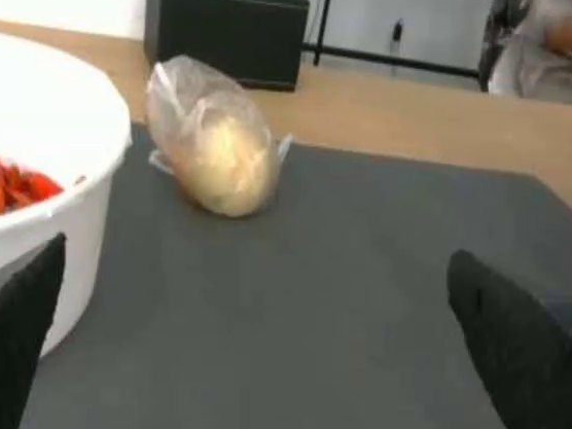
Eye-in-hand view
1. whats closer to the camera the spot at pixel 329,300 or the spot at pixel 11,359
spot at pixel 11,359
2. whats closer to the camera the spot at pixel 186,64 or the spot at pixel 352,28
spot at pixel 186,64
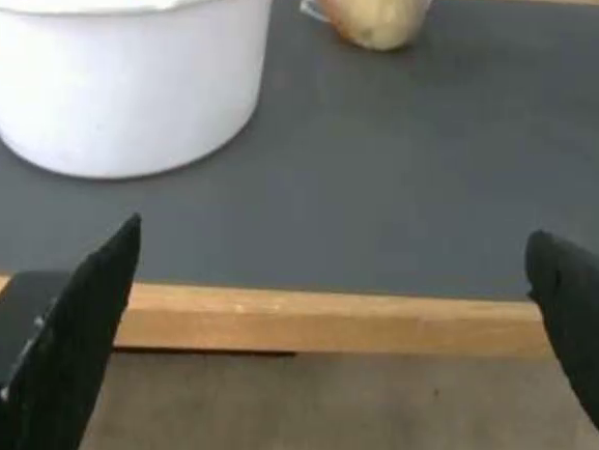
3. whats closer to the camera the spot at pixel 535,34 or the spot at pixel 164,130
spot at pixel 164,130
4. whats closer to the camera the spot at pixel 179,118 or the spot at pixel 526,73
spot at pixel 179,118
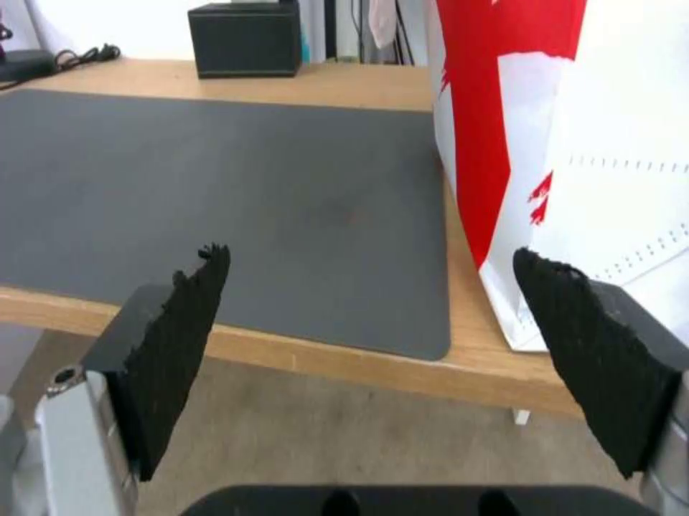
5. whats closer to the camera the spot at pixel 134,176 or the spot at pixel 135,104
spot at pixel 134,176
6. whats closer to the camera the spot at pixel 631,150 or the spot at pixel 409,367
spot at pixel 631,150
